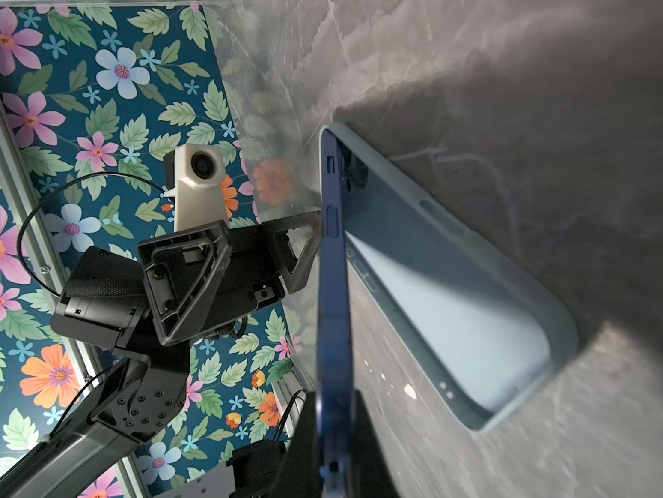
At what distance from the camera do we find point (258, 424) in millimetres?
780

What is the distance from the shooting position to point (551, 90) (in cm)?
6.9

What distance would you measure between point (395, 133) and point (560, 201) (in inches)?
2.72

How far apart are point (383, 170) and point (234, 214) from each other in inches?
24.67

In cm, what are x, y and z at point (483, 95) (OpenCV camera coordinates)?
(4.5, -4.3, 8.4)

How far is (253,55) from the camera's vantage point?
30.0 centimetres

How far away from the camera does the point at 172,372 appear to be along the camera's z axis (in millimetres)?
253

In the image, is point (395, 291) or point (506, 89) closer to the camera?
point (506, 89)

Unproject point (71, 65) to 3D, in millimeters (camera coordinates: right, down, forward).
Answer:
(-503, -332, 543)

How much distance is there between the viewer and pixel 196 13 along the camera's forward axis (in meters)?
0.61

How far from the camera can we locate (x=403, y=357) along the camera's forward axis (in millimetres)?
176

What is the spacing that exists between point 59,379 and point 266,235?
675 millimetres

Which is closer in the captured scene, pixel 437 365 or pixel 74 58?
pixel 437 365

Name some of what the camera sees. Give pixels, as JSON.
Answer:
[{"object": "phone", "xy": [332, 281]}]

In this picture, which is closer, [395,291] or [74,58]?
[395,291]

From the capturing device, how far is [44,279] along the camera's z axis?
0.54 metres

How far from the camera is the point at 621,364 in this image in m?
0.07

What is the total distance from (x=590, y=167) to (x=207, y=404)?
839 mm
